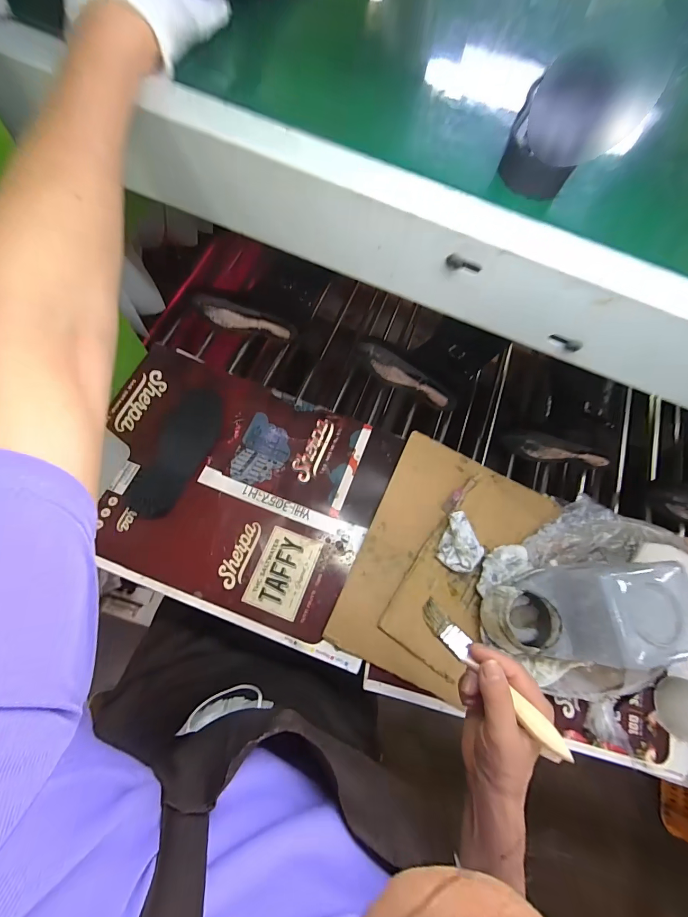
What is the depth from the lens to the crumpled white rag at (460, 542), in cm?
49.2
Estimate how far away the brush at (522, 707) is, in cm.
31.9
